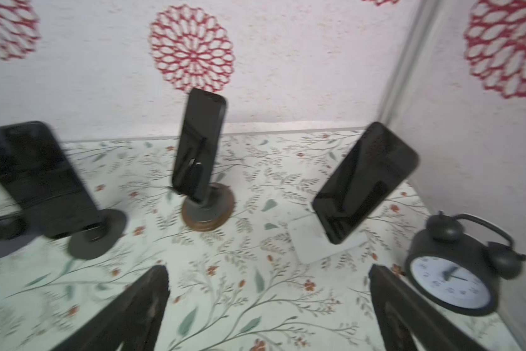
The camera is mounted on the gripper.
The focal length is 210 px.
If the gripper pushed the dark phone near (381, 160) sideways away from itself, which way would the dark phone near (381, 160) slide, left or right, from the camera's view? right
Which side of the image is free of the clock near (457, 269), right or left? left
If you push the clock near (457, 269) sideways from its left side, as seen from the camera, does it move away from the gripper or toward the gripper? away from the gripper
